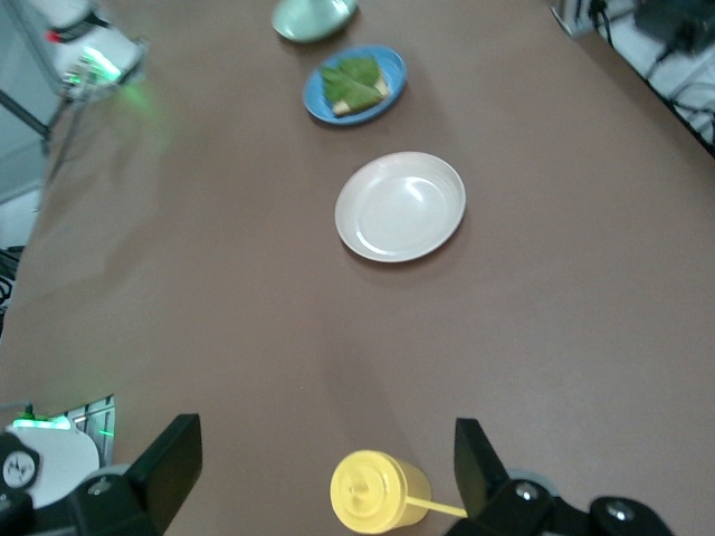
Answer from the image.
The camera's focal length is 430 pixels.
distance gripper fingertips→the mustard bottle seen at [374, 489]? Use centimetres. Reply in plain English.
Distance is 21.1cm.
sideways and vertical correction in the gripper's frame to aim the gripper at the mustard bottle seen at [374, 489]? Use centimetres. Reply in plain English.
Go 2.4cm right and 13.4cm down.
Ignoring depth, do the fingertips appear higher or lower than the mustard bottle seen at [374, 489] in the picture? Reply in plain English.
In the picture, the fingertips appear higher than the mustard bottle seen at [374, 489].
